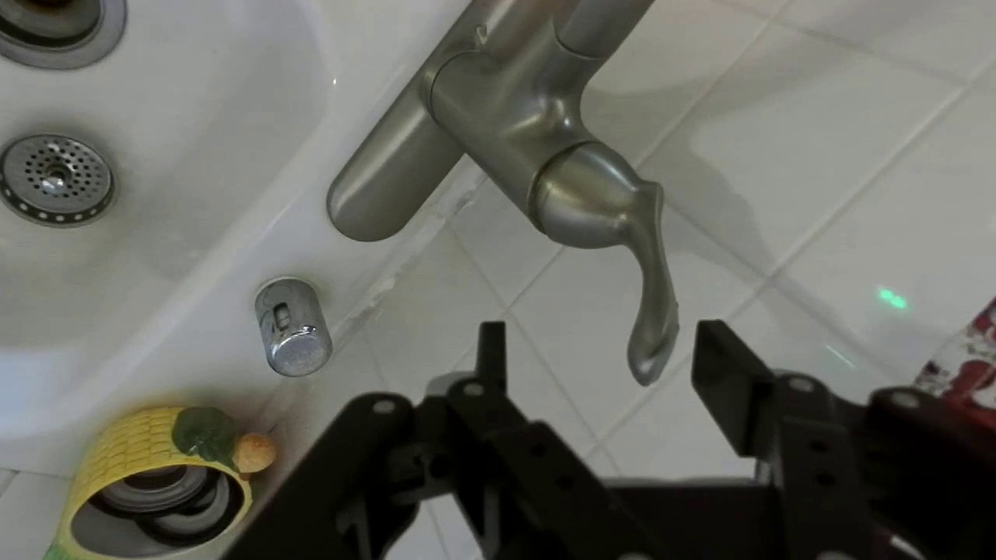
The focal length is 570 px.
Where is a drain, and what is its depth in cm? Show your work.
Location: (57, 180)
Edges: (57, 135), (57, 226)
Size in pixels = 226 - 135 = 91 px
True size ≈ 7.5 cm
Distance from the camera = focal length · true size / size in pixels = 570 · 7.5 / 91 = 47.0 cm
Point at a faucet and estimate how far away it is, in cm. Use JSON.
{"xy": [485, 106], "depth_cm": 29.9}
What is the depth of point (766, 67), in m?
0.302
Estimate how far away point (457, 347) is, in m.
0.378
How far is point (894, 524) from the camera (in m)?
0.114
